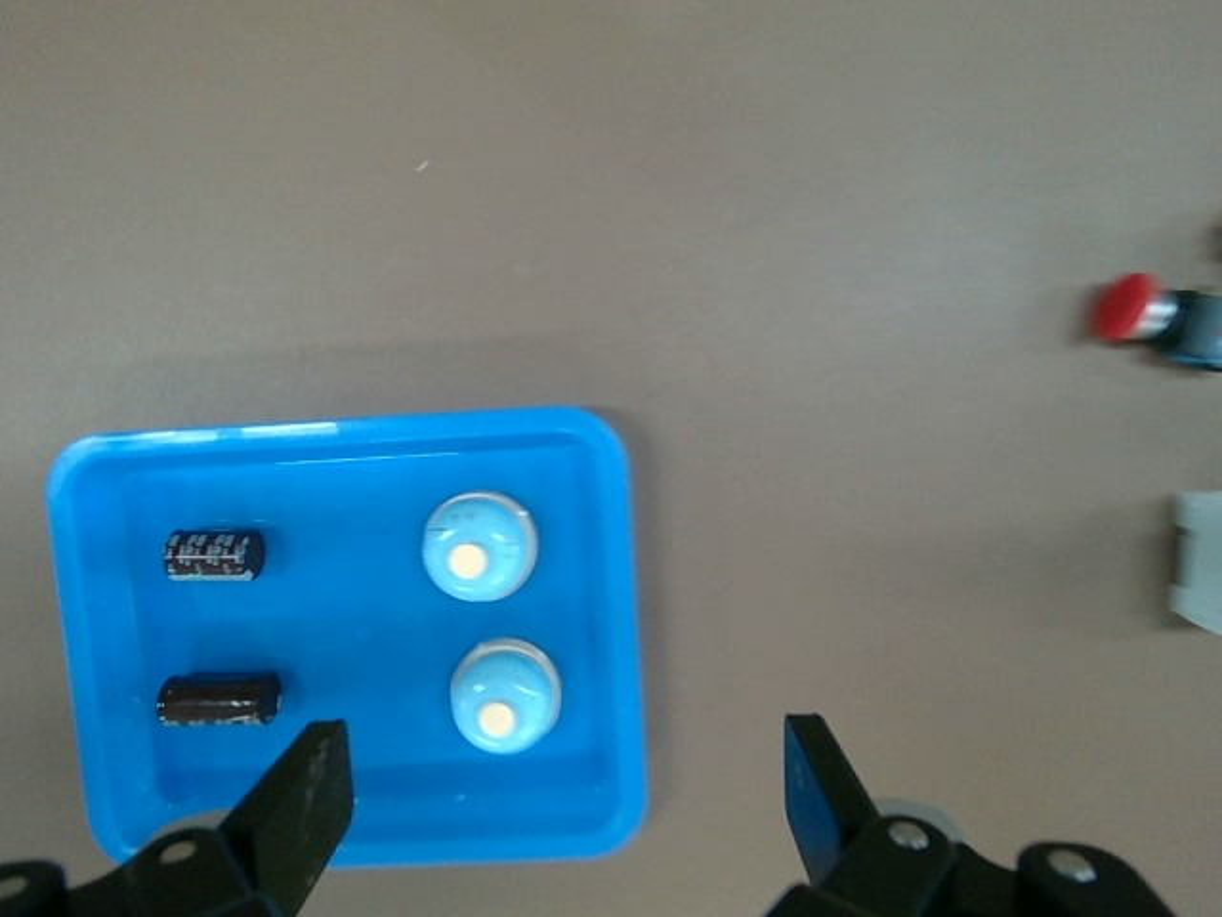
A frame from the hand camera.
Tell me if the small black capacitor at (197, 554) would slide into a 0.01 m opening without touching the sides. Yes or no?
no
